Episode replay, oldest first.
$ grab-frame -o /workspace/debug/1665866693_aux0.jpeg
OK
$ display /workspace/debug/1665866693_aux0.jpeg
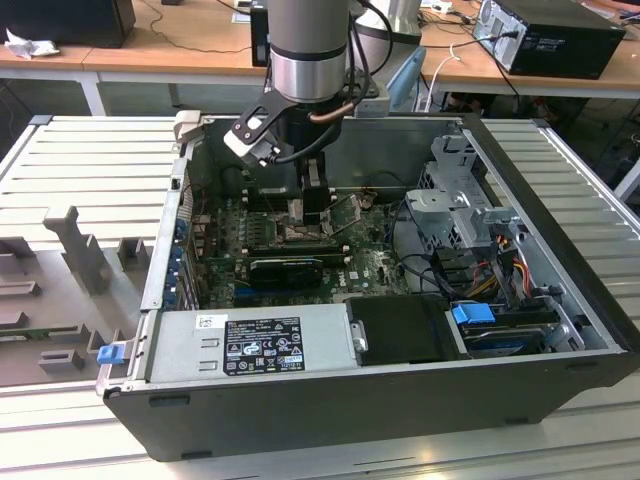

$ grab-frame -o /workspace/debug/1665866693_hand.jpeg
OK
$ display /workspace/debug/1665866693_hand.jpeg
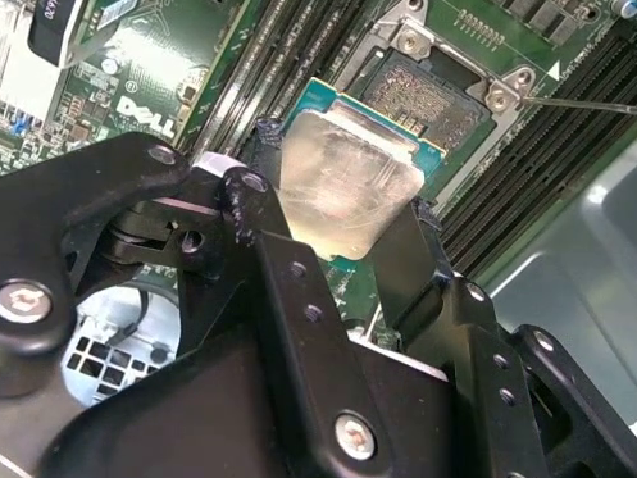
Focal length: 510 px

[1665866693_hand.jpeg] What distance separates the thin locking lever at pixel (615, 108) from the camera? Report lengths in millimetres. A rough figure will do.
204 mm
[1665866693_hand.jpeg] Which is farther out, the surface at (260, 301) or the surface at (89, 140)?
the surface at (89, 140)
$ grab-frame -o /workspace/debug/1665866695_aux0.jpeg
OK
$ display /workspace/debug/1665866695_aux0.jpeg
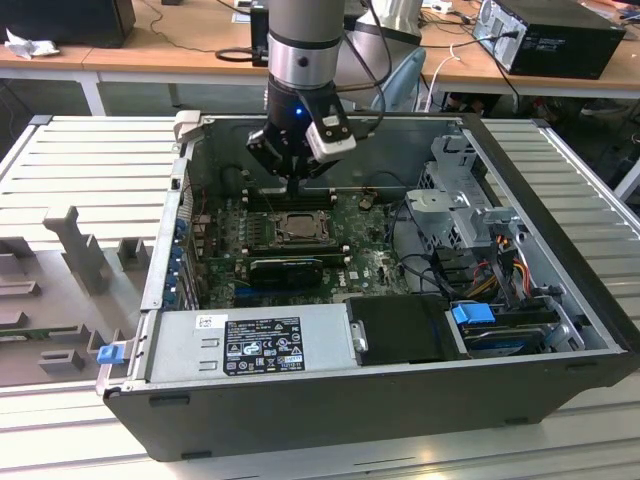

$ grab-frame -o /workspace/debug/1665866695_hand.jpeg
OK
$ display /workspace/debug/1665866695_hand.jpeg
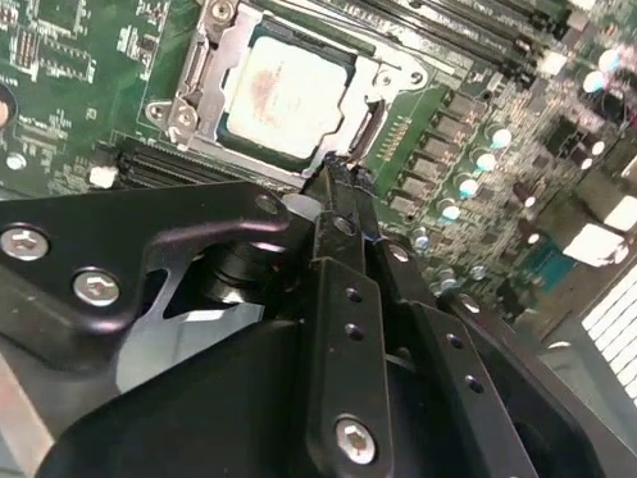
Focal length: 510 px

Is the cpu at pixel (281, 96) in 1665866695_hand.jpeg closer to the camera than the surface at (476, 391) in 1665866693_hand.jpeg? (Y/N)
N
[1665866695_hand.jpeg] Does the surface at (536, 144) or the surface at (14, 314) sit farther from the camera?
the surface at (536, 144)
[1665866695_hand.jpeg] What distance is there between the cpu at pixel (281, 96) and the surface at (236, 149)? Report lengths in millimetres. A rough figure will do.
32 mm
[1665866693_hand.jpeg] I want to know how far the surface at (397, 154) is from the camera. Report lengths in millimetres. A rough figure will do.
142 mm
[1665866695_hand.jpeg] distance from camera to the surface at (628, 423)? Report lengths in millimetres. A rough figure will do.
205 mm
